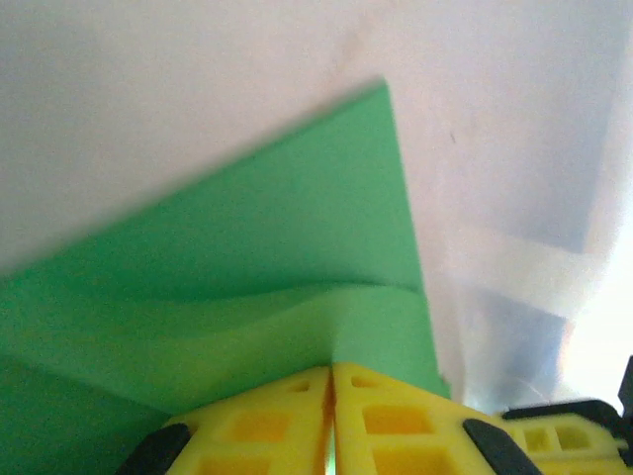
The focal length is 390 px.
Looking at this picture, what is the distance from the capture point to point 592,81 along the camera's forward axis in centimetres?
14.9

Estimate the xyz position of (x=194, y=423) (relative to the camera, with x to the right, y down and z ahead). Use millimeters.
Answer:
(-20, 31, 64)

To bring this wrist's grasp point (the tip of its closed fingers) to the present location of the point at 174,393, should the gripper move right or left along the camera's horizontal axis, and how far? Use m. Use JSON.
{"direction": "left", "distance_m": 0.026}

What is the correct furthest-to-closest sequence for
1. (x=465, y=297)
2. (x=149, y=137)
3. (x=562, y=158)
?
(x=562, y=158)
(x=465, y=297)
(x=149, y=137)

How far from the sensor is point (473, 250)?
0.124 m

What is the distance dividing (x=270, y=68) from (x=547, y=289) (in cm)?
17.0

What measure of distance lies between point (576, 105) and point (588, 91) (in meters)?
0.011

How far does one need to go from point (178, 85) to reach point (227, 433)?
5.4 centimetres

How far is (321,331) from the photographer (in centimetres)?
8.5

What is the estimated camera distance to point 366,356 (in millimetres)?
99

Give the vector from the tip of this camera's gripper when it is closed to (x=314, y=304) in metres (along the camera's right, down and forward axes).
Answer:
(-0.002, -0.021, -0.012)

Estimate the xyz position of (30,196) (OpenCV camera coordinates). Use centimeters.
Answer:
(-3.6, -0.5, 4.8)

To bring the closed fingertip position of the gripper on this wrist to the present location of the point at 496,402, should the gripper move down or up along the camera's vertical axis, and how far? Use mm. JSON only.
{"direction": "down", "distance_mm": 40}

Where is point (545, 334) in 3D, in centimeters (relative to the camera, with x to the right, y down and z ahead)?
(11.5, 4.9, 19.4)

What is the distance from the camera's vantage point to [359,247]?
0.287 ft

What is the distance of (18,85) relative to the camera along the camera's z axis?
4.5 cm

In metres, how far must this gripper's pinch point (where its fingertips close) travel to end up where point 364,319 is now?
0.018

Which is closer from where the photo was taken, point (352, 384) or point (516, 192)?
point (352, 384)

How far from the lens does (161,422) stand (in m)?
0.066

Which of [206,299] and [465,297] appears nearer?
[206,299]

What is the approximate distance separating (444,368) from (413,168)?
7.6cm

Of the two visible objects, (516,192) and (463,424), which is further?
(516,192)

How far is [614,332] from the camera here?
30.6 cm

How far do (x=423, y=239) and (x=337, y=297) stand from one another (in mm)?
33

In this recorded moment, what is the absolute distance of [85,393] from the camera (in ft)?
0.190

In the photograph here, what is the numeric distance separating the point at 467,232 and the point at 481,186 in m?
0.014

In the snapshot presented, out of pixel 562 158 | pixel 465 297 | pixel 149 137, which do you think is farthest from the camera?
pixel 562 158
